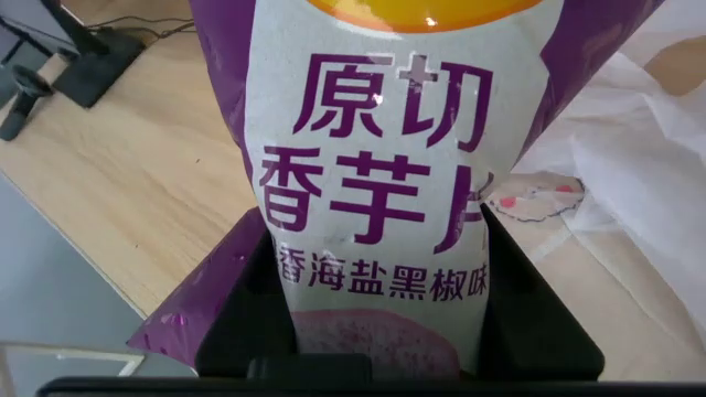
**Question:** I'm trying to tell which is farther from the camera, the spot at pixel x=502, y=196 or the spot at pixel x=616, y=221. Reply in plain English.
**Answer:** The spot at pixel x=502, y=196 is farther.

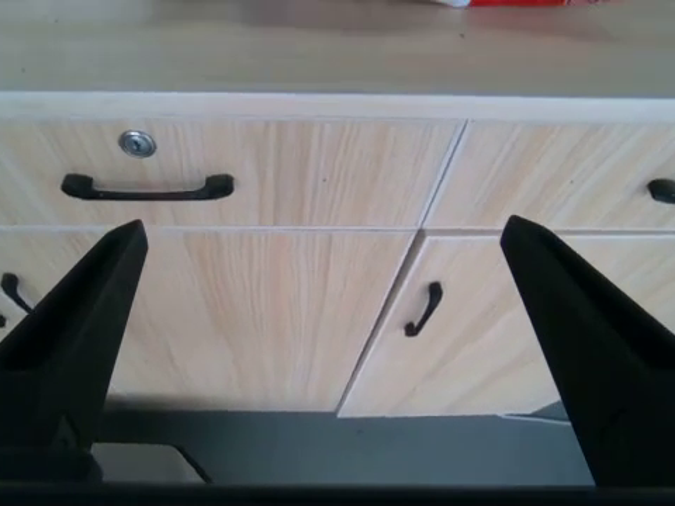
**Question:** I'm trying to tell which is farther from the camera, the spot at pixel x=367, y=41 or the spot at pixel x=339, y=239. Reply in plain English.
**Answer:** The spot at pixel x=339, y=239 is farther.

